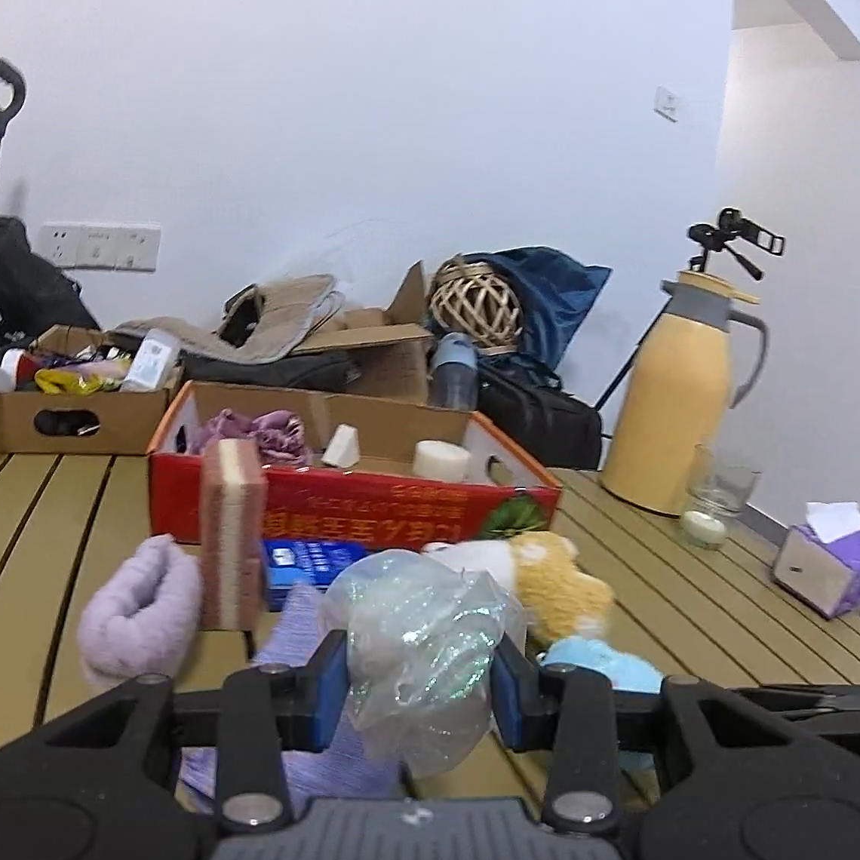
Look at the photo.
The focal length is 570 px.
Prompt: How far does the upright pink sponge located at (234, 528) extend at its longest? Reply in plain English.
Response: Estimated 11.5 cm.

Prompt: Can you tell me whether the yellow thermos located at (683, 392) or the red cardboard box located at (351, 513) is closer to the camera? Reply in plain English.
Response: The red cardboard box sits closer.

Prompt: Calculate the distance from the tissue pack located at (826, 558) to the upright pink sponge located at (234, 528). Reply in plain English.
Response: Estimated: 56.2 cm.

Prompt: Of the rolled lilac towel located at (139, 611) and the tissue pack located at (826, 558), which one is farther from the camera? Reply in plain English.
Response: The tissue pack is further.

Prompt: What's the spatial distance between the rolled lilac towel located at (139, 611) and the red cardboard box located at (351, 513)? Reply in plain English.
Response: roughly 19.4 cm

